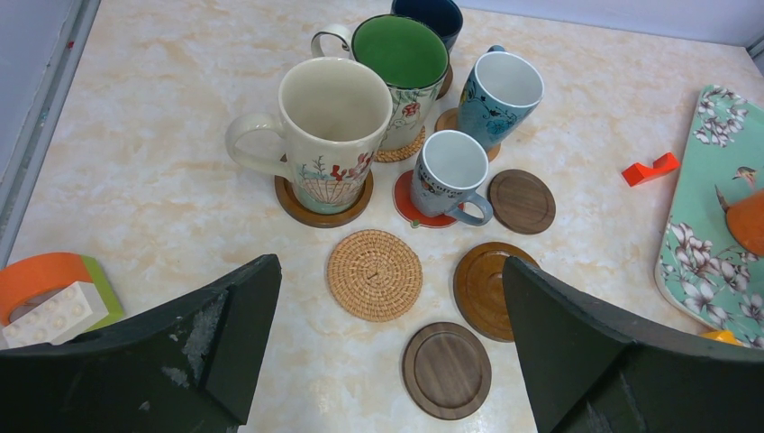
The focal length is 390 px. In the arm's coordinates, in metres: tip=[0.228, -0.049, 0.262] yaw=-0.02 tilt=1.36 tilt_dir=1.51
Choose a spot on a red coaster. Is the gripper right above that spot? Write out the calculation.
Red coaster: at (439, 221)
Spot straight below the gripper: (338, 359)
Offset right in the image ≈ 0.107 m
Offset up in the image ≈ 0.152 m
Image right, in the arm's axes = (cos(yaw), sin(yaw)) = (cos(-0.02), sin(-0.02)) = (1.000, -0.020)
Image up, in the arm's axes = (-sin(yaw), cos(yaw)) = (0.020, 1.000)
Move = offset right × image right + offset up × image up = 0.107 × (1.000, -0.020) + 0.152 × (0.020, 1.000) = (0.110, 0.150) m
New position = tip + move = (0.228, -0.049) + (0.110, 0.150) = (0.338, 0.101) m
Distance to move = √(0.110² + 0.150²) = 0.186 m
Lined up (within 0.02 m)? 0.186 ≥ 0.02, so no
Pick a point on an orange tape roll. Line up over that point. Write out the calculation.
Orange tape roll: at (43, 272)
Spot straight below the gripper: (338, 359)
Offset right in the image ≈ -0.237 m
Offset up in the image ≈ 0.048 m
Image right, in the arm's axes = (cos(yaw), sin(yaw)) = (cos(-0.02), sin(-0.02)) = (1.000, -0.020)
Image up, in the arm's axes = (-sin(yaw), cos(yaw)) = (0.020, 1.000)
Move = offset right × image right + offset up × image up = -0.237 × (1.000, -0.020) + 0.048 × (0.020, 1.000) = (-0.236, 0.053) m
New position = tip + move = (0.228, -0.049) + (-0.236, 0.053) = (-0.008, 0.004) m
Distance to move = √((-0.236)² + 0.053²) = 0.242 m
Lined up before moving (within 0.02 m)? 0.242 ≥ 0.02, so no
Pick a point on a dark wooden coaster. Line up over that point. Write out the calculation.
Dark wooden coaster: at (447, 363)
Spot straight below the gripper: (338, 359)
Offset right in the image ≈ 0.107 m
Offset up in the image ≈ -0.002 m
Image right, in the arm's axes = (cos(yaw), sin(yaw)) = (cos(-0.02), sin(-0.02)) = (1.000, -0.020)
Image up, in the arm's axes = (-sin(yaw), cos(yaw)) = (0.020, 1.000)
Move = offset right × image right + offset up × image up = 0.107 × (1.000, -0.020) + (-0.002) × (0.020, 1.000) = (0.107, -0.004) m
New position = tip + move = (0.228, -0.049) + (0.107, -0.004) = (0.335, -0.053) m
Distance to move = √(0.107² + (-0.004)²) = 0.107 m
Lined up before moving (within 0.02 m)? 0.107 ≥ 0.02, so no
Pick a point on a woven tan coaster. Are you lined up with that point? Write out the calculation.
Woven tan coaster: at (375, 266)
Spot straight below the gripper: (338, 359)
Offset right in the image ≈ 0.033 m
Offset up in the image ≈ 0.092 m
Image right, in the arm's axes = (cos(yaw), sin(yaw)) = (cos(-0.02), sin(-0.02)) = (1.000, -0.020)
Image up, in the arm's axes = (-sin(yaw), cos(yaw)) = (0.020, 1.000)
Move = offset right × image right + offset up × image up = 0.033 × (1.000, -0.020) + 0.092 × (0.020, 1.000) = (0.035, 0.091) m
New position = tip + move = (0.228, -0.049) + (0.035, 0.091) = (0.263, 0.042) m
Distance to move = √(0.035² + 0.091²) = 0.097 m
Lined up (within 0.02 m)? 0.097 ≥ 0.02, so no
